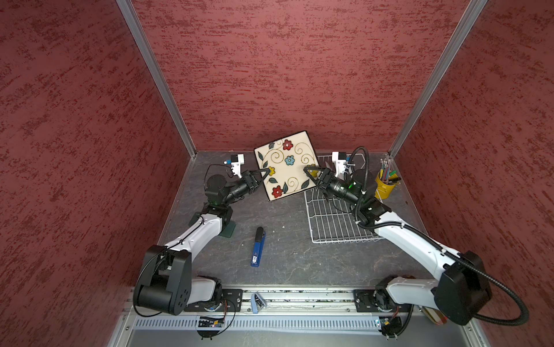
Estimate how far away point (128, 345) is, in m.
0.676
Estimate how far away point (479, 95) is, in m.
0.734
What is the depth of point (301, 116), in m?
1.085
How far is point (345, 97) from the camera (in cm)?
101.5
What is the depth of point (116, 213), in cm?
70.1
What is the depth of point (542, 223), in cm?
54.4
